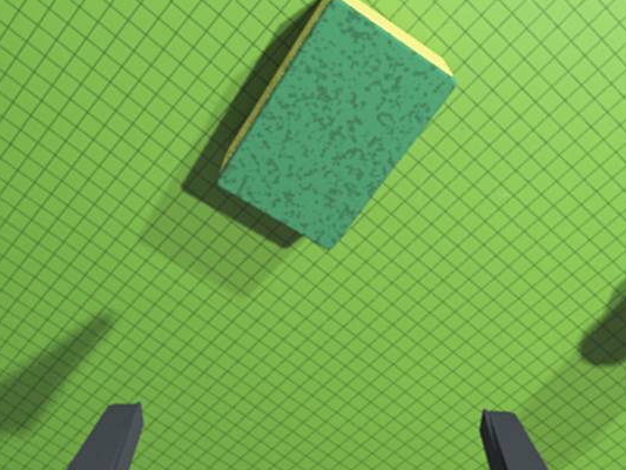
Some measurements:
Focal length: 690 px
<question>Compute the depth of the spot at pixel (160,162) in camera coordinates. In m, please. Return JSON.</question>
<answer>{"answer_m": 0.34}</answer>
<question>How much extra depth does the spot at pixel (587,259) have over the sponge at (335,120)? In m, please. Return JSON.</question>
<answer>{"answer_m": 0.07}</answer>
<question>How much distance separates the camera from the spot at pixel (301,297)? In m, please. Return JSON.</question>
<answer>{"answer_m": 0.37}</answer>
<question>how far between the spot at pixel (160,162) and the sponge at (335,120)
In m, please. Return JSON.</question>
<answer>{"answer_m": 0.10}</answer>
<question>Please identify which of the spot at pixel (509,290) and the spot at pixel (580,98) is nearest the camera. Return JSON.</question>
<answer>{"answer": "spot at pixel (580,98)"}</answer>
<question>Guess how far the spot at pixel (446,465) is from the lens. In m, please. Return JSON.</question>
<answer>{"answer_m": 0.43}</answer>
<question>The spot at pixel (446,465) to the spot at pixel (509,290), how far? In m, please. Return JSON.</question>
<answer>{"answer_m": 0.13}</answer>
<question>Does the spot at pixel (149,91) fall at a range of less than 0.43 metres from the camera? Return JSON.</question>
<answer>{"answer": true}</answer>
